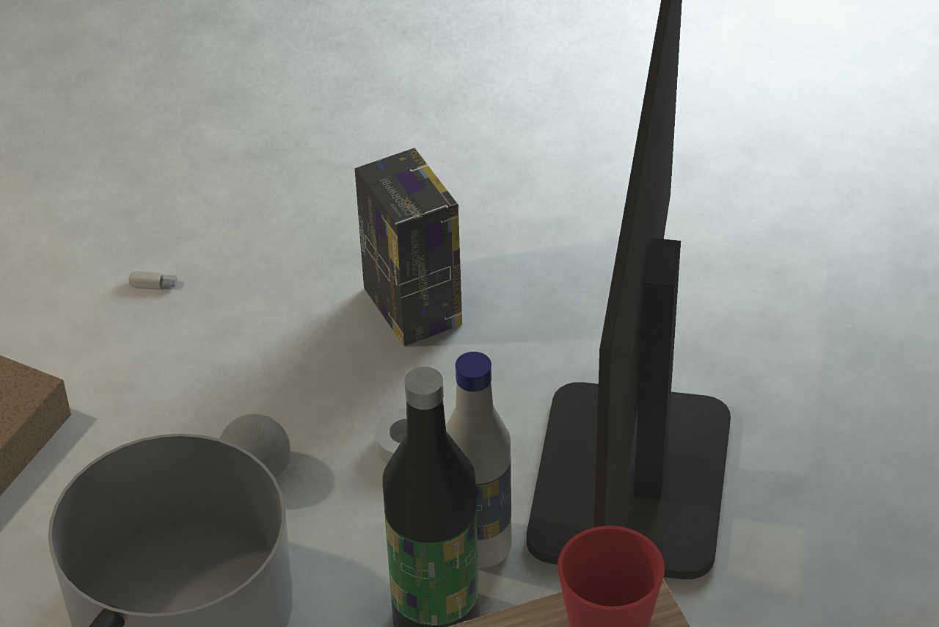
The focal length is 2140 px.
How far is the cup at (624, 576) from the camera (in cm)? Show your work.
True size ≈ 7.3 cm
Endpoints: (559, 576), (663, 576)
Apparent size = 663 − 559 = 104 px
Distance = focal length × true size ÷ apparent size = 2140 × 7.3 ÷ 104 = 150.2 cm
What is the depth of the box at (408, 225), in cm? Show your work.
True size ≈ 18.9 cm
Endpoints: (403, 151), (418, 341)
Apparent size = √((418 − 403)² + (341 − 151)²) = 191 px
Distance = focal length × true size ÷ apparent size = 2140 × 18.9 ÷ 191 = 211.8 cm
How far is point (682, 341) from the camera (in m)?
2.105
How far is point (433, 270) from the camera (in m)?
2.057
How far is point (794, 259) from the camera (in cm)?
218.5
